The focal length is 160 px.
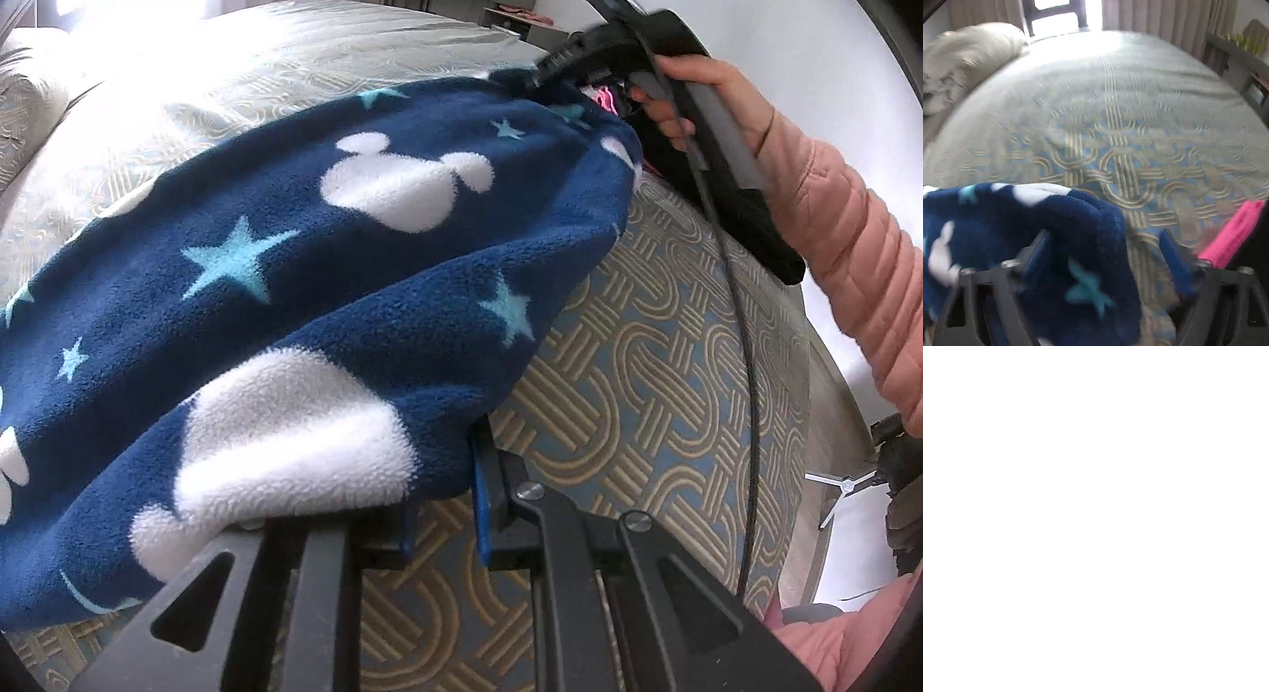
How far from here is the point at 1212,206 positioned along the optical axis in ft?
0.529

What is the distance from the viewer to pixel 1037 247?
8.5cm

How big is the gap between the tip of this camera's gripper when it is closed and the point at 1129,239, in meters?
0.041

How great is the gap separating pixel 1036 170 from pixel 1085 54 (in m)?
0.505

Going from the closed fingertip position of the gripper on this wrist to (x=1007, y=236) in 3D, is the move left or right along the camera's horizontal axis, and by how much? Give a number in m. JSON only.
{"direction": "left", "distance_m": 0.085}

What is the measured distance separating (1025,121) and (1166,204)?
0.270 metres

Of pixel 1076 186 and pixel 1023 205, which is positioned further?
pixel 1076 186

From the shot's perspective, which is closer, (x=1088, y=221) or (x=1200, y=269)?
(x=1200, y=269)

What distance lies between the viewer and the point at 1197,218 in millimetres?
156

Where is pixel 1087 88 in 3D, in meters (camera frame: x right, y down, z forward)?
(-0.020, -0.182, 0.320)

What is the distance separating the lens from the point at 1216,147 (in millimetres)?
212

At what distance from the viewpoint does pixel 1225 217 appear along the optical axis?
0.493 ft

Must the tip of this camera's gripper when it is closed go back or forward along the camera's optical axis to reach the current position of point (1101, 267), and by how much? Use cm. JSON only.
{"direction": "back", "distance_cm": 3.2}

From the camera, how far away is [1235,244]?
0.102 m

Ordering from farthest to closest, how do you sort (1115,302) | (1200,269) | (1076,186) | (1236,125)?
(1236,125) > (1076,186) > (1115,302) > (1200,269)

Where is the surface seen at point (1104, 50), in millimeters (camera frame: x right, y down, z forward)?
(24, -465, 498)

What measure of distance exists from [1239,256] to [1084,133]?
9.56 inches

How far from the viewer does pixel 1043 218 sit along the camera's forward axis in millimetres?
110

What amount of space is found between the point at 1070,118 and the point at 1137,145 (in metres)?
0.122

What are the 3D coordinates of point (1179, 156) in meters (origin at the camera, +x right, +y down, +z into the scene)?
(0.113, -0.023, 0.205)

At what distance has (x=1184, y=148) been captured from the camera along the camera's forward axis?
0.212m

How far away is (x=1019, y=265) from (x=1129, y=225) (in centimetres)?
11.9

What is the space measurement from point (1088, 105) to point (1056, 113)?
0.190ft

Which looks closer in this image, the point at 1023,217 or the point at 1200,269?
the point at 1200,269

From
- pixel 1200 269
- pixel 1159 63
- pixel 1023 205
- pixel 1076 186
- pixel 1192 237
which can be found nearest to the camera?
pixel 1200 269

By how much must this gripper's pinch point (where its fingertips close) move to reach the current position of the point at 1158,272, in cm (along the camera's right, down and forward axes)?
(5.1, 5.1, 0.5)

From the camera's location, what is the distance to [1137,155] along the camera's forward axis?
8.27 inches
